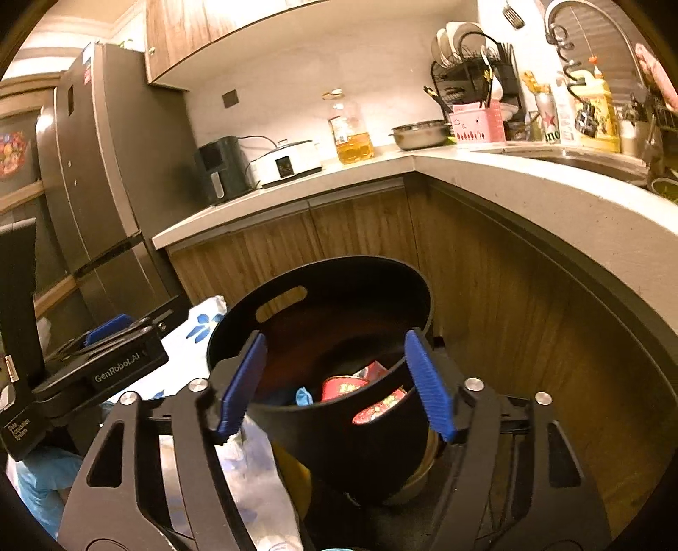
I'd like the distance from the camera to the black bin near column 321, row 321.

around 36.5 centimetres

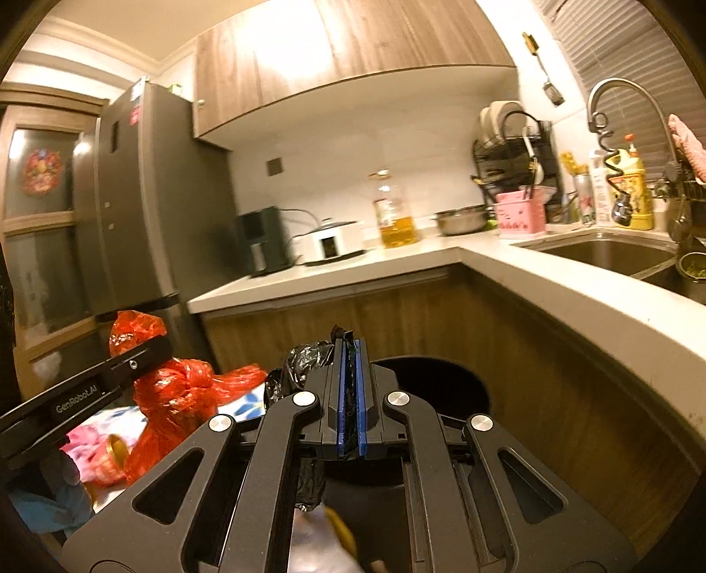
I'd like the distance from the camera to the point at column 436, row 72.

around 84.3 centimetres

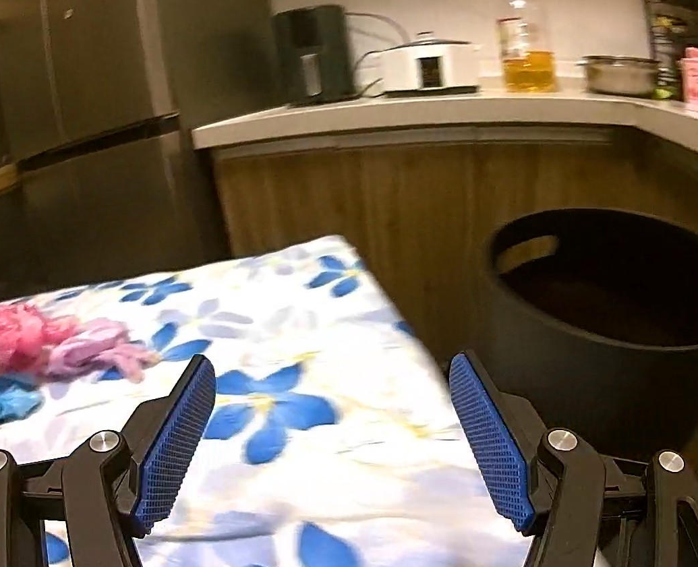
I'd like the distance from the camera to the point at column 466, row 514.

around 18.7 centimetres

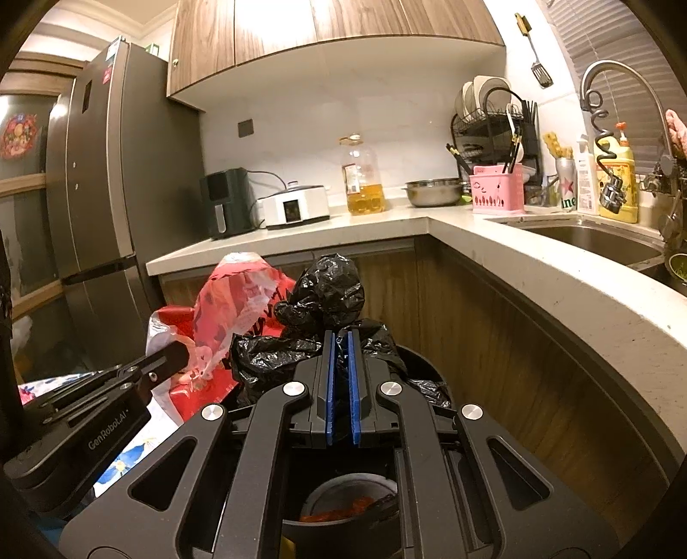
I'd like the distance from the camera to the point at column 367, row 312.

around 78.5 centimetres

